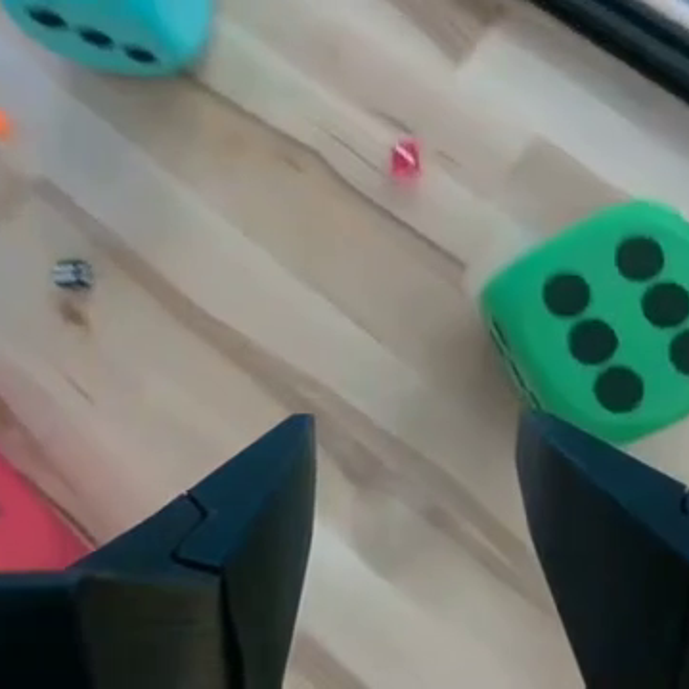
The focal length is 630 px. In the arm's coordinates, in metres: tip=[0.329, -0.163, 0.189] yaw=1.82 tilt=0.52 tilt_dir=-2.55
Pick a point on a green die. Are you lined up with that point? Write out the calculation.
Green die: at (613, 307)
Going straight down, the gripper lands at: (468, 432)
Error right in the picture ≈ 0.055 m
Error up in the picture ≈ 0.045 m
Picture right, in the arm's axes = (cos(yaw), sin(yaw)) = (cos(1.82), sin(1.82)) = (-0.247, 0.969)
Picture up, in the arm's axes = (-sin(yaw), cos(yaw)) = (-0.969, -0.247)
Move = error right * picture right + error up * picture up = 0.055 * (-0.247, 0.969) + 0.045 * (-0.969, -0.247) = (-0.057, 0.042) m
Target = tip + move = (0.329, -0.163) + (-0.057, 0.042) = (0.272, -0.121) m
Length of the move = sqrt((-0.057)^2 + 0.042^2) = 0.071 m
Lined up (within 0.02 m)? 0.071 >= 0.02, so no
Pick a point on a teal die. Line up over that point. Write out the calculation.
Teal die: at (129, 37)
Going straight down, the gripper lands at: (468, 432)
Error right in the picture ≈ -0.158 m
Error up in the picture ≈ 0.192 m
Picture right, in the arm's axes = (cos(yaw), sin(yaw)) = (cos(1.82), sin(1.82)) = (-0.247, 0.969)
Picture up, in the arm's axes = (-sin(yaw), cos(yaw)) = (-0.969, -0.247)
Move = error right * picture right + error up * picture up = -0.158 * (-0.247, 0.969) + 0.192 * (-0.969, -0.247) = (-0.147, -0.201) m
Target = tip + move = (0.329, -0.163) + (-0.147, -0.201) = (0.182, -0.364) m
Length of the move = sqrt((-0.147)^2 + (-0.201)^2) = 0.249 m
Lined up before moving (within 0.02 m)? 0.249 >= 0.02, so no
